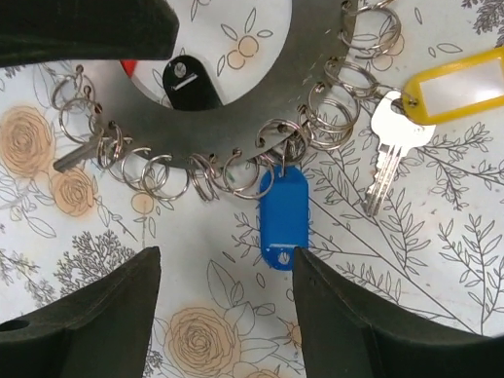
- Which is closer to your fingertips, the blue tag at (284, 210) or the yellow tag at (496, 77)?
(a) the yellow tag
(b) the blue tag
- b
